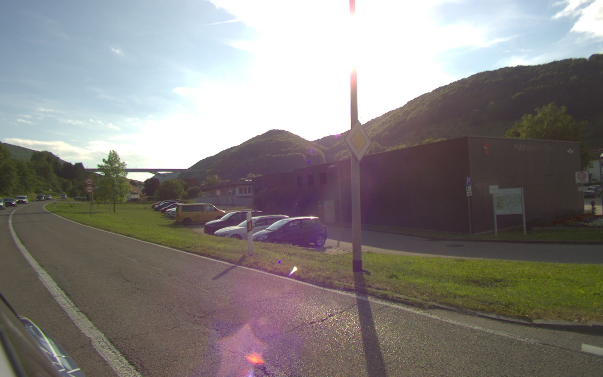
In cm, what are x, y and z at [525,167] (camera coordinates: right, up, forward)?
(1549, 129, 2121)

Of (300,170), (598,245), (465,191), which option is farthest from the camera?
(300,170)

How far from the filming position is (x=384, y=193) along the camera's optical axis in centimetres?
2439

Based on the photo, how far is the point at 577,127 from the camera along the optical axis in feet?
155

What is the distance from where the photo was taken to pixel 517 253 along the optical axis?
36.9ft

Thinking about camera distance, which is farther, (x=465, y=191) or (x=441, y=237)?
(x=465, y=191)

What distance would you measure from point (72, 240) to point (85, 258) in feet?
14.4

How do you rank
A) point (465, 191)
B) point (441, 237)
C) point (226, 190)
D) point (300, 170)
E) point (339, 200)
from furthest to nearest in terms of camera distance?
point (226, 190), point (300, 170), point (339, 200), point (465, 191), point (441, 237)

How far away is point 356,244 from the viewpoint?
16360 millimetres

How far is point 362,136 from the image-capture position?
6.03 m

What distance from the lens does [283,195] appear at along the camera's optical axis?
37218 millimetres

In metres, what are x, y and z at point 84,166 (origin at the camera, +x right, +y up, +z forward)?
(-16.69, 1.56, 24.57)

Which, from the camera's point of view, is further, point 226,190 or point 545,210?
point 226,190

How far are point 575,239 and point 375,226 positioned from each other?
13.8m

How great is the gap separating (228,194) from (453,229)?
58.1 metres

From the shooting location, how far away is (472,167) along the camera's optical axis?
60.7 feet

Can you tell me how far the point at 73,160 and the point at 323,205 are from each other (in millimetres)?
21049

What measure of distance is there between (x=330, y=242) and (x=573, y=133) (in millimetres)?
49201

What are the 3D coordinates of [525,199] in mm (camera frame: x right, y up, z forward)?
(11302, -566, 15486)

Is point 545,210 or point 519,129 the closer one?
point 545,210

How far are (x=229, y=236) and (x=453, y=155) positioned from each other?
1417 cm

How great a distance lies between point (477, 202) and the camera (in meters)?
18.6

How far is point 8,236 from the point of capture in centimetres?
1293
